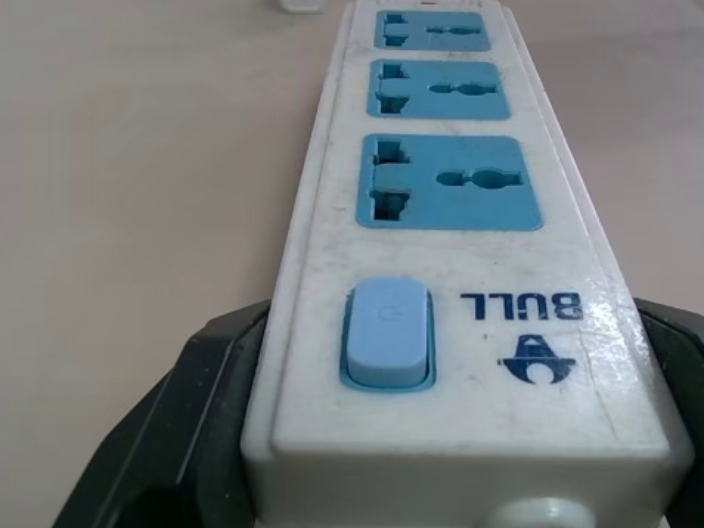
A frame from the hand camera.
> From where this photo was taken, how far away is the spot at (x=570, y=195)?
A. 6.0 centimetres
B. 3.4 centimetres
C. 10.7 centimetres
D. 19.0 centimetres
C
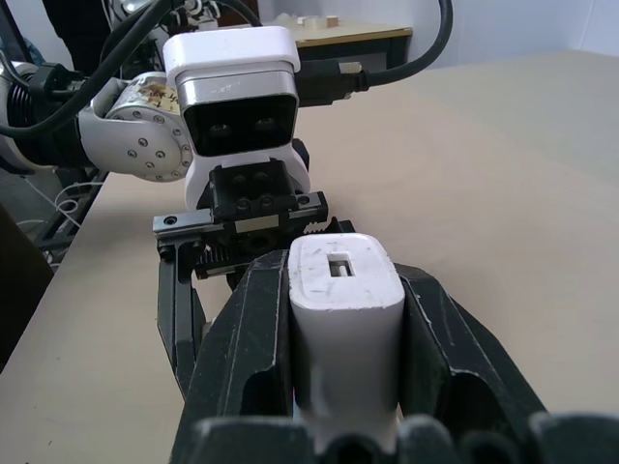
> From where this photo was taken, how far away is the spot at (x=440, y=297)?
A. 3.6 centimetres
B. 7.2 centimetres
B
